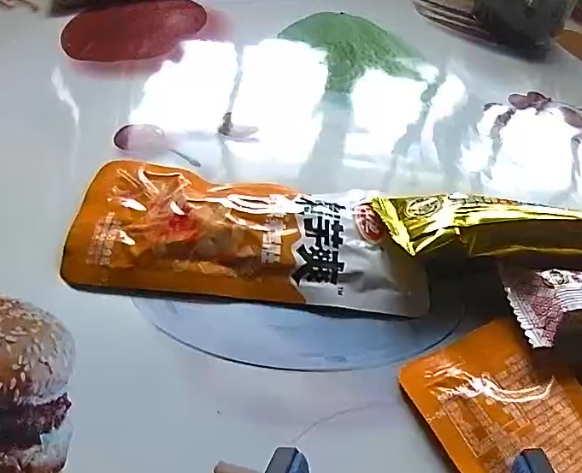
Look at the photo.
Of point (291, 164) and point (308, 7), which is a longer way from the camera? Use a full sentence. Depth comparison of point (291, 164) and point (308, 7): the farther is point (308, 7).
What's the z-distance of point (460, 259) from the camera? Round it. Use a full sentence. From where the picture was taken, point (460, 259) is about 17 cm away.
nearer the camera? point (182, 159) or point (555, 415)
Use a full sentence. Of point (182, 159) and point (555, 415), nearest the camera position is point (555, 415).
